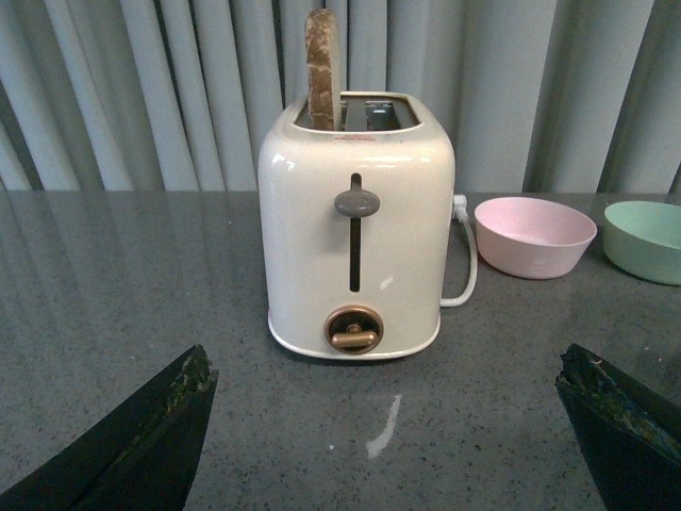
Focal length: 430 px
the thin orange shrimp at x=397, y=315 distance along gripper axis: Not visible.
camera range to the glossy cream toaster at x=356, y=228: 239 mm.
